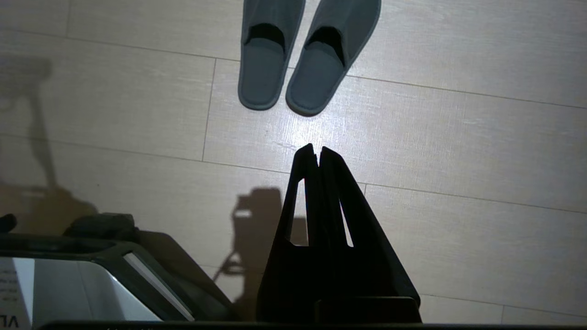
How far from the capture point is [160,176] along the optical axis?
0.562 meters

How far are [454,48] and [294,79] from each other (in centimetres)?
30.8

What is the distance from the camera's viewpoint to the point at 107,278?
314 millimetres

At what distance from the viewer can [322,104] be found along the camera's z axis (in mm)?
536

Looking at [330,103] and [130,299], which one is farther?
[330,103]

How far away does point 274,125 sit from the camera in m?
0.561

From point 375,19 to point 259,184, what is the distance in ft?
1.217

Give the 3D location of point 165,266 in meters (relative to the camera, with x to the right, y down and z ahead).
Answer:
(-0.248, 0.195, 0.563)

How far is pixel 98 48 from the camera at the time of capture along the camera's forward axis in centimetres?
55.5

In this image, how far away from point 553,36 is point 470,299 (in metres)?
0.525

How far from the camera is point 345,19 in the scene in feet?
1.597

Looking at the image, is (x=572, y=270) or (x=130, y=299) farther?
(x=572, y=270)

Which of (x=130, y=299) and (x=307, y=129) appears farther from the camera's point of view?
(x=307, y=129)

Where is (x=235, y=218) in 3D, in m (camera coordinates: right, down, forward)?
(-0.112, 0.104, 0.564)

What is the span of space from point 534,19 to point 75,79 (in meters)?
0.873

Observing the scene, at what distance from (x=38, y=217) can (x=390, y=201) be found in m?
0.672

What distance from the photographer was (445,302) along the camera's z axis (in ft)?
1.865

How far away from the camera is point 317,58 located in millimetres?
541

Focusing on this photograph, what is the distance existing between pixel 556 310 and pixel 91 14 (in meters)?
1.061

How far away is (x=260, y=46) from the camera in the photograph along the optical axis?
542mm

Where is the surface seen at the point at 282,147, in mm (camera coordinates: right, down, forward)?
(-23, -31, 562)
